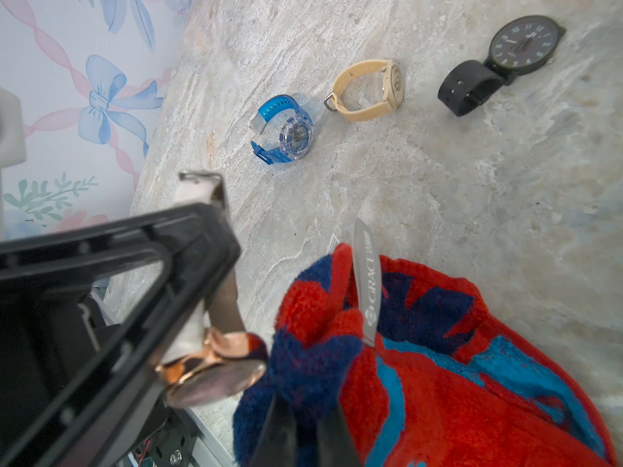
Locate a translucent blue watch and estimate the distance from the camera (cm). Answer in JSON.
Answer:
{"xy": [284, 129], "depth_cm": 26.2}

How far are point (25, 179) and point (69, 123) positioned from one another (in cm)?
11.3

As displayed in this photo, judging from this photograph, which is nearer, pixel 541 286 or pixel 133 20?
pixel 541 286

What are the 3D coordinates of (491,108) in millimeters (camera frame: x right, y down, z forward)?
(137, -88, 197)

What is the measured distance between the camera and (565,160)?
6.65 inches

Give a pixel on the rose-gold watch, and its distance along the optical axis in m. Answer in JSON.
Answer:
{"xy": [199, 359], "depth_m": 0.067}

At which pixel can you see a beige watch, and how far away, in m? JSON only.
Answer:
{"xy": [368, 91], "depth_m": 0.259}

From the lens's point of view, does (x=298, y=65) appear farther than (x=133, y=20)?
No

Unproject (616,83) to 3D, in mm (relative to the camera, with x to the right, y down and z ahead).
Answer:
(191, -87, 162)

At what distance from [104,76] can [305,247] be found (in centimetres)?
52.6

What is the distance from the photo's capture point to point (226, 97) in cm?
39.5

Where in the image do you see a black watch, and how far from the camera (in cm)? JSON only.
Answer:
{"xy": [499, 60], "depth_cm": 19.0}

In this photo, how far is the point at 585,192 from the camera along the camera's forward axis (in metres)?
0.161

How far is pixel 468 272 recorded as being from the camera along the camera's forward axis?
7.39 inches

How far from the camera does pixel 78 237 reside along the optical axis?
6.4 centimetres

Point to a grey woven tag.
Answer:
(368, 282)

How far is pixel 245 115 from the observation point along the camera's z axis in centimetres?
36.2

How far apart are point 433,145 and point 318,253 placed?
136 mm

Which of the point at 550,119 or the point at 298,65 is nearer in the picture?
the point at 550,119

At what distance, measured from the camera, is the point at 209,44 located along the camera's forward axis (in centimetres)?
45.3

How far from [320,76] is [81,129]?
46.8cm

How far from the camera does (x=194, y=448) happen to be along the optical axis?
0.307 metres
